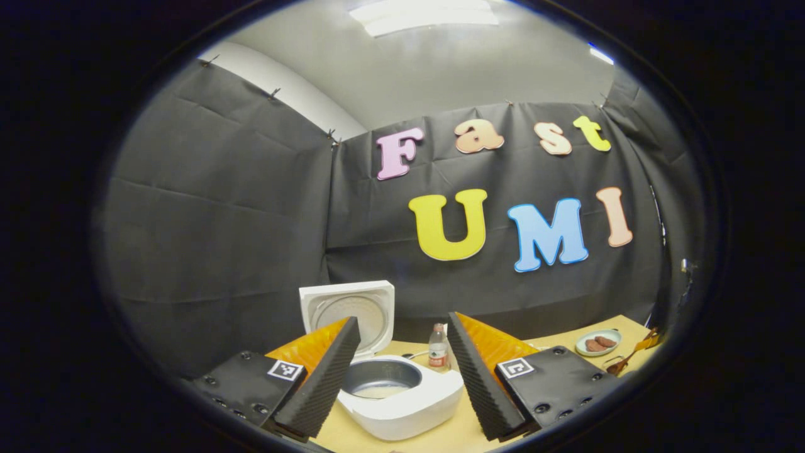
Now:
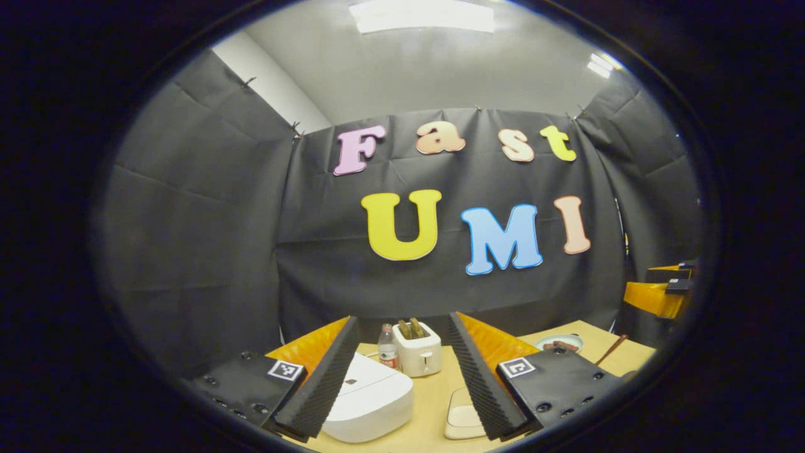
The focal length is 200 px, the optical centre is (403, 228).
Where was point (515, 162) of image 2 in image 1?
[554, 155]
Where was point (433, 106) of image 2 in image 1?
[464, 104]
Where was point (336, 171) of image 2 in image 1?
[379, 176]
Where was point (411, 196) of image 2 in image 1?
[457, 196]
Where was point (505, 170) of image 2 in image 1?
[546, 164]
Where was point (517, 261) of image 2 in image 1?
[563, 256]
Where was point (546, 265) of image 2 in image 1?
[591, 259]
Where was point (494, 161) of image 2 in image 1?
[534, 156]
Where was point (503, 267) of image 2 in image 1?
[550, 262]
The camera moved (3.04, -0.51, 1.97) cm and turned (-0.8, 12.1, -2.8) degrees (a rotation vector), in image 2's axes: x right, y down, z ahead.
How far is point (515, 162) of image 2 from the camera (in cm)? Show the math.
Same point in image 1: (554, 155)
Lens distortion: too large to triangulate
Estimated depth ~ 79.7 cm
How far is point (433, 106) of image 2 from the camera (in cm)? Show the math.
Same point in image 1: (464, 104)
Lens distortion: too large to triangulate
Estimated depth ~ 222.8 cm
